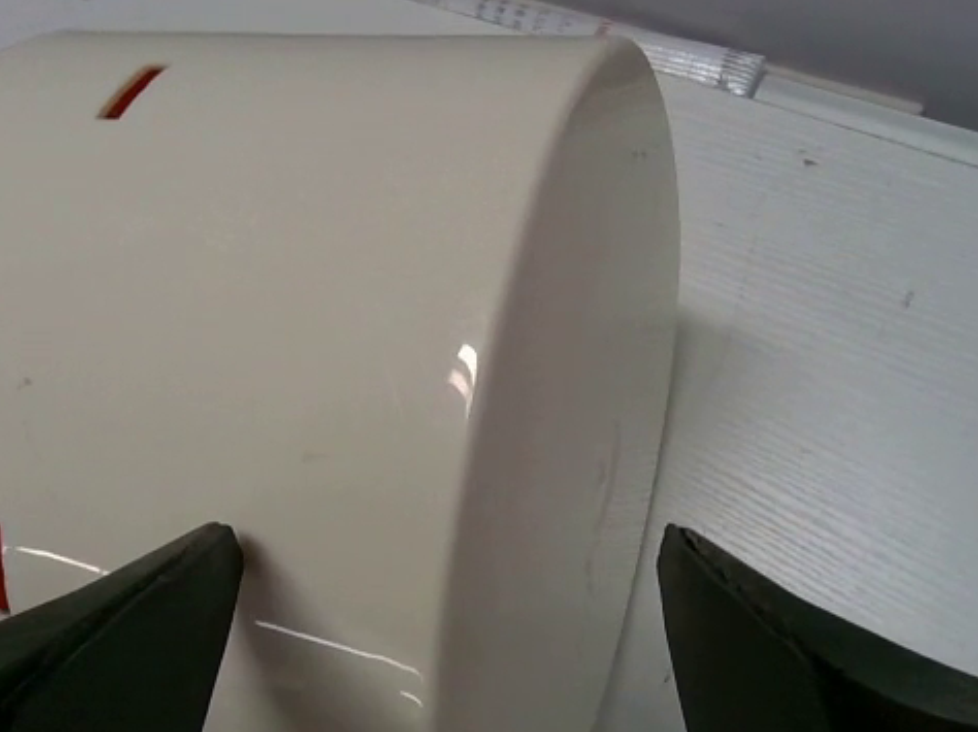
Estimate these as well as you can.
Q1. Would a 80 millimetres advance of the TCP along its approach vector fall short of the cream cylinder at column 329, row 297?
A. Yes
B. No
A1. B

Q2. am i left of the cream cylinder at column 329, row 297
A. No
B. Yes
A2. A

